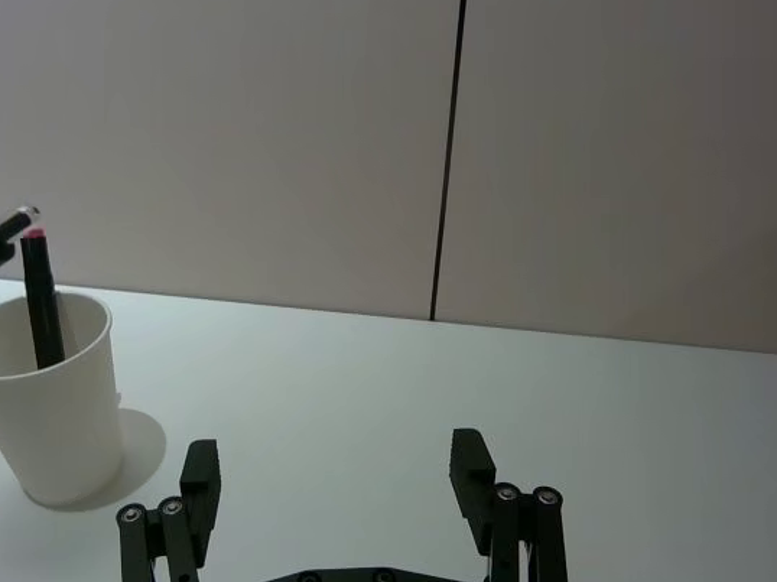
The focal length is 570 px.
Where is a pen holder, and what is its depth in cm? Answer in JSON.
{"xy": [49, 418], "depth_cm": 30.9}
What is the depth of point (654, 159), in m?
0.414
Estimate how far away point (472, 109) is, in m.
0.428
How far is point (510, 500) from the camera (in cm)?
15.1
